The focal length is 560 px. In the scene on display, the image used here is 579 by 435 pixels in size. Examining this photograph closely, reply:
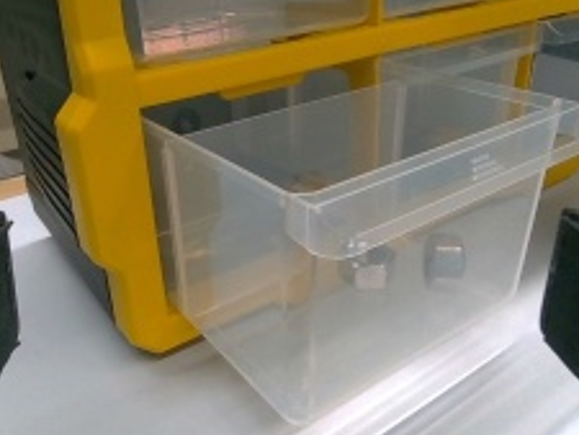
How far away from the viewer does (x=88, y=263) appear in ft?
0.776

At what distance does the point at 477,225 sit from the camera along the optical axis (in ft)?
0.644

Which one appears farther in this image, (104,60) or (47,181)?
(47,181)

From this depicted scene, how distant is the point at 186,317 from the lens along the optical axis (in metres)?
0.213

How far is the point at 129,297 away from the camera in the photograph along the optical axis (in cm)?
20.2

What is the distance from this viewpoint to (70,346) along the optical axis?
237 millimetres

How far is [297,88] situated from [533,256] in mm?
158

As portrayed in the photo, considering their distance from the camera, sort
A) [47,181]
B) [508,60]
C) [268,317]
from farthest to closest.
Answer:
[508,60]
[47,181]
[268,317]

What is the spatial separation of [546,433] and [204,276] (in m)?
0.127

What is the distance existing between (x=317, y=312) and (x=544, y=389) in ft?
0.363

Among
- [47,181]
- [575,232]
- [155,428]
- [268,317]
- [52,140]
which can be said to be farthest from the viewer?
[47,181]

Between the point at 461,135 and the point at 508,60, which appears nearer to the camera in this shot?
the point at 461,135

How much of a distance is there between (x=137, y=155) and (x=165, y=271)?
5.1cm

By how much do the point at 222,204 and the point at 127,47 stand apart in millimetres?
60

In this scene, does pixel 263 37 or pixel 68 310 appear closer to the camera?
pixel 263 37

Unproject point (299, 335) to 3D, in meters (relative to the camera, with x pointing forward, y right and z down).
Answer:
(0.163, 0.002, 0.034)

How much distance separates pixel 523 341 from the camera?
246mm

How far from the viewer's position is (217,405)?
0.209 meters

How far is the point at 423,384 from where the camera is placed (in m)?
0.222

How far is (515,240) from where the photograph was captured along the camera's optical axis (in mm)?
217

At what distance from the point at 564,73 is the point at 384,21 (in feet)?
0.578

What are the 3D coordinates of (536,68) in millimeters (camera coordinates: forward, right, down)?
(348, 145, -89)

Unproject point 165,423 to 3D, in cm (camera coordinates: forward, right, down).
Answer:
(20.1, -4.5, 7.5)
